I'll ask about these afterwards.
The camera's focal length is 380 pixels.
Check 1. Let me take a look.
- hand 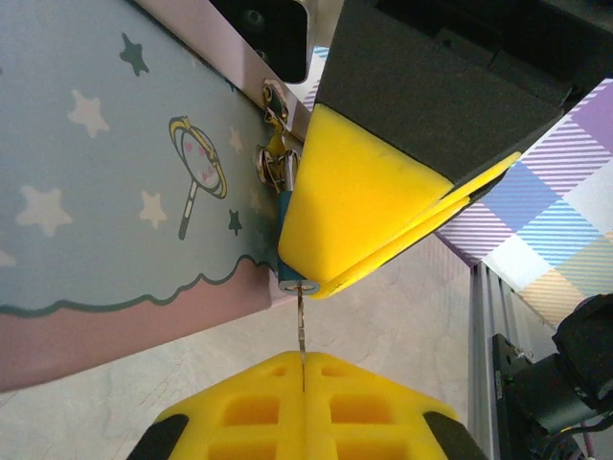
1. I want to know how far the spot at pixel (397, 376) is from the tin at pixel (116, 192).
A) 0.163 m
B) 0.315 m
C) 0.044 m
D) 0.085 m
B
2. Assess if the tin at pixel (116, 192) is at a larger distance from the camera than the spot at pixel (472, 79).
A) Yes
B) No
B
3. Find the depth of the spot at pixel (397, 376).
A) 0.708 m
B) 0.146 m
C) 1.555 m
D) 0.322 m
D
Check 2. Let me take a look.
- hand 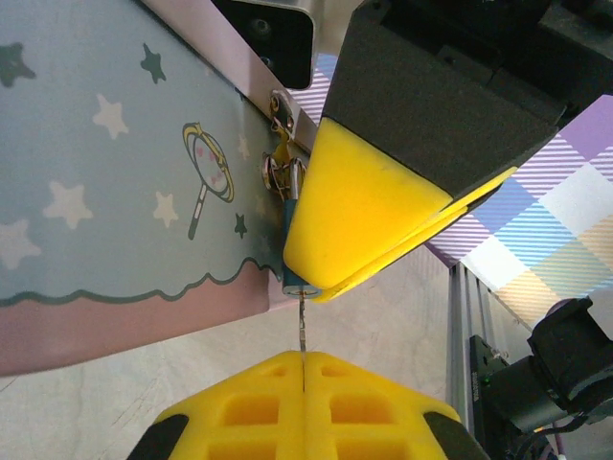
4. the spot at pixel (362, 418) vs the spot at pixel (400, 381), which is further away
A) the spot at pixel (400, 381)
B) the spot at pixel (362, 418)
A
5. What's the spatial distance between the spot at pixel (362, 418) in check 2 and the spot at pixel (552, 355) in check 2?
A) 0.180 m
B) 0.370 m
B
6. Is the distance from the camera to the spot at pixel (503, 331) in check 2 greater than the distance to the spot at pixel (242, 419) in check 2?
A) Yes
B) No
A
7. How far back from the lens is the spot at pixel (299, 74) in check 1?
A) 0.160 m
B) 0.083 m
A
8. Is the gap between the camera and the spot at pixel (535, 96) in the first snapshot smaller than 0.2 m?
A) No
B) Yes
B
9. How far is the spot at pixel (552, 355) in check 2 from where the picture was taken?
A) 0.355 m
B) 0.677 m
A
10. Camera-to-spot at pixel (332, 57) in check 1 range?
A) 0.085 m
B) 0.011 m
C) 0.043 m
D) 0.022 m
A
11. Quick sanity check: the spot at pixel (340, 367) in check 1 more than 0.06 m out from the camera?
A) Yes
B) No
A
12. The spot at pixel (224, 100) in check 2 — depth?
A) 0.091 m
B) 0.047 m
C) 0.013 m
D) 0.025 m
A
